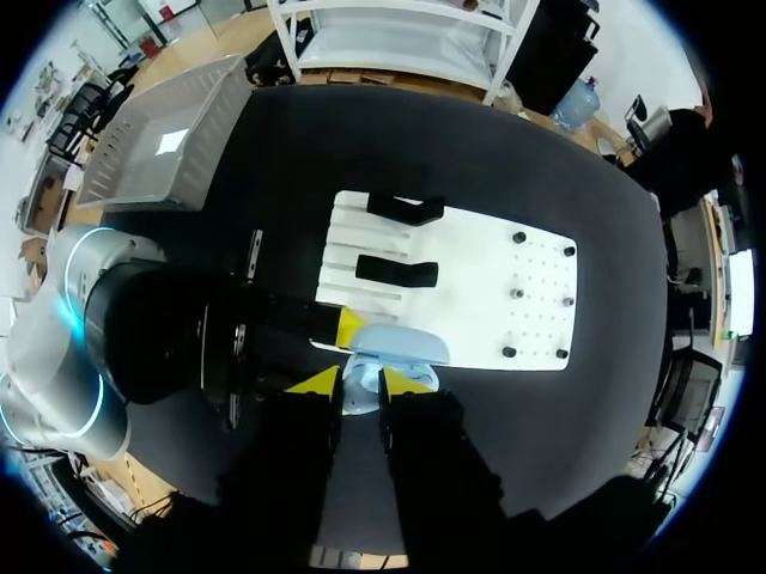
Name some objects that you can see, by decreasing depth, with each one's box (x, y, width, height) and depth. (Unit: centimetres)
white pegboard tray: [316, 191, 262, 180], 23.2 cm
black plastic part: [367, 195, 77, 31], 22.6 cm
black plastic part: [355, 255, 83, 33], 21.4 cm

